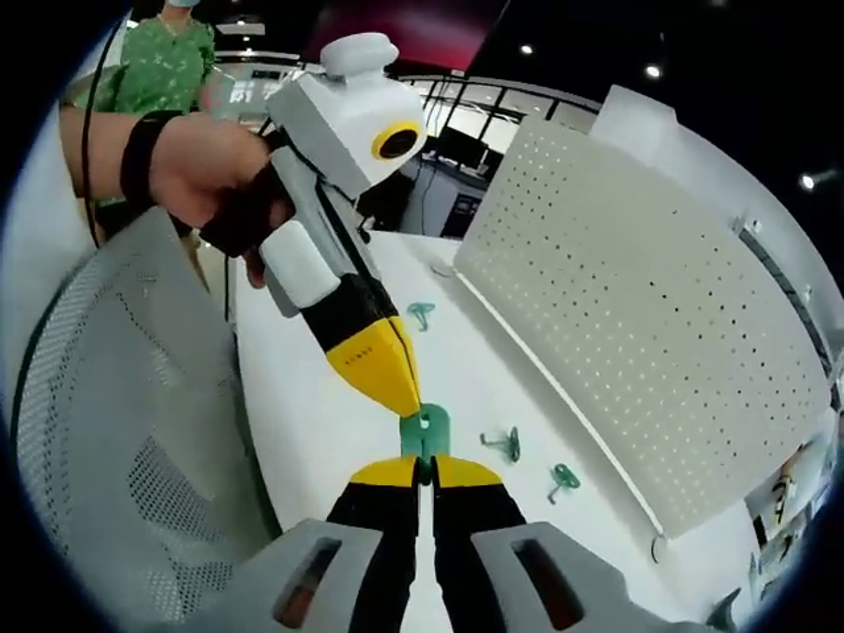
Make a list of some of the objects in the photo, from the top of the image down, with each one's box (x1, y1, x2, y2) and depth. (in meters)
- black computer monitor: [437, 127, 487, 169], 2.409 m
- black computer monitor: [481, 149, 504, 182], 3.458 m

